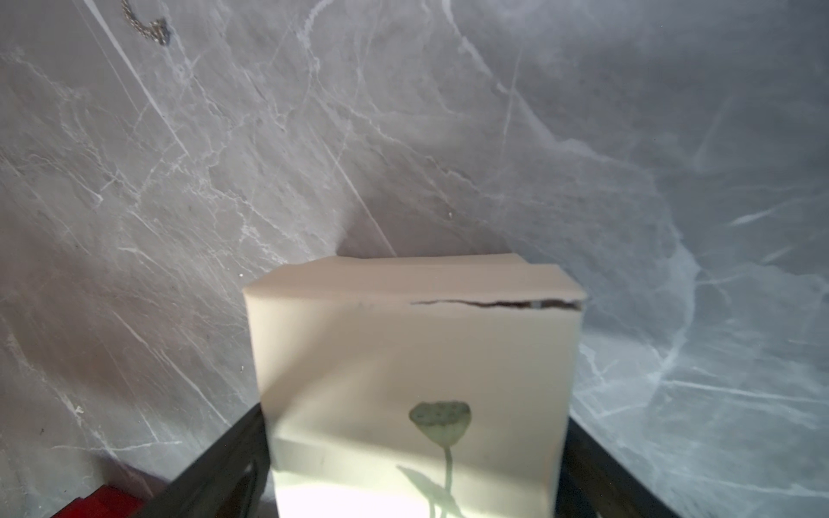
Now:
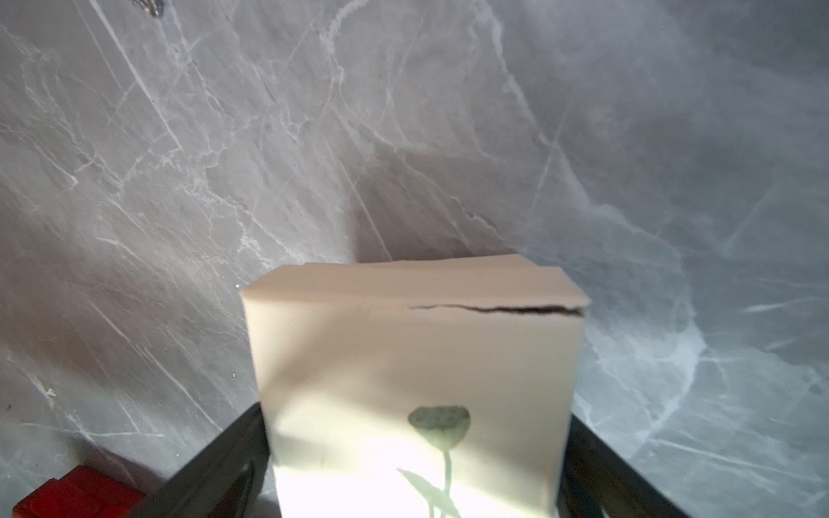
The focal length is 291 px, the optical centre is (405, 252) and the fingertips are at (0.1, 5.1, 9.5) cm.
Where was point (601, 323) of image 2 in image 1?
[588, 260]
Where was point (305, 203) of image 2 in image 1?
[295, 185]
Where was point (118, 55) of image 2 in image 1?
[134, 83]
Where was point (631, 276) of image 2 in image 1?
[608, 207]
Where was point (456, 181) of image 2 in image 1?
[428, 141]
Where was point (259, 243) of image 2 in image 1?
[258, 230]
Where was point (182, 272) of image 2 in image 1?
[192, 269]
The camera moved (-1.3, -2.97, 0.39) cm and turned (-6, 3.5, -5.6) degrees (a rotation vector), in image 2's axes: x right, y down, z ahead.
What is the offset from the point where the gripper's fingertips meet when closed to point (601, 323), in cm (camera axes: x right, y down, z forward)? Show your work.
Match in image 1: (588, 260)
Lens distortion: small
Without the rotation = (588, 260) rotated by (6, -3.5, 5.6) degrees = (564, 246)
Shift in y = 246 - 323 = -77 px
Pixels from centre = 246 - 252 = -6 px
Depth = (focal length · move down - pixels from centre · move ahead) / shift = (291 · (-2.97) - (-6) · 0.39) / (-77) = (-864.27 - (-2.34)) / (-77) = -861.93 / (-77) = 11.2 cm
Right of the camera = (x - centre x) · depth / focal length = (601 - 405) · 11.2 / 291 = 7.5 cm
Down from the camera = (y - centre y) · depth / focal length = (323 - 252) · 11.2 / 291 = 2.7 cm
Offset = (right, down, depth) - fingertips = (7.5, 2.7, 11.2) - (0.1, 5.1, 9.5) = (7.4, -2.4, 1.7) cm
Between the fingers? no
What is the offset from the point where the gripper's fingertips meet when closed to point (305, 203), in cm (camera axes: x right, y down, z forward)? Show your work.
Match in image 1: (295, 185)
Lens distortion: small
Without the rotation = (295, 185) rotated by (6, -3.5, 5.6) degrees = (279, 138)
Shift in y = 138 - 203 = -65 px
Pixels from centre = 138 - 252 = -114 px
Depth = (focal length · move down - pixels from centre · move ahead) / shift = (291 · (-2.97) - (-114) · 0.39) / (-65) = (-864.27 - (-44.46)) / (-65) = -819.81 / (-65) = 12.6 cm
Right of the camera = (x - centre x) · depth / focal length = (305 - 405) · 12.6 / 291 = -4.3 cm
Down from the camera = (y - centre y) · depth / focal length = (203 - 252) · 12.6 / 291 = -2.1 cm
Offset = (right, down, depth) - fingertips = (-4.3, -2.1, 12.6) - (0.1, 5.1, 9.5) = (-4.4, -7.2, 3.1) cm
Between the fingers? no
